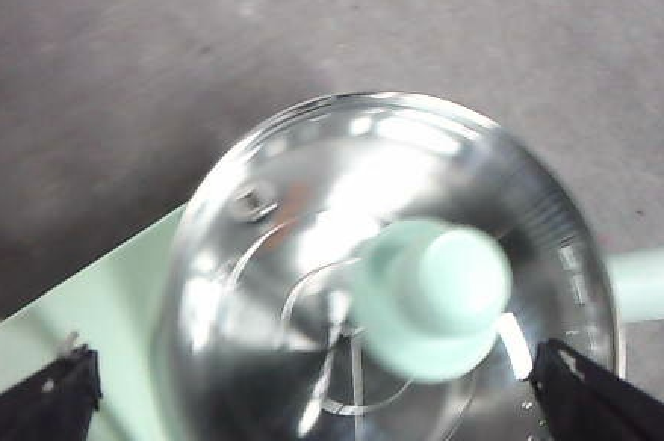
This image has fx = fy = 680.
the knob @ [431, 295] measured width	4.5 centimetres
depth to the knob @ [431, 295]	18.7 centimetres
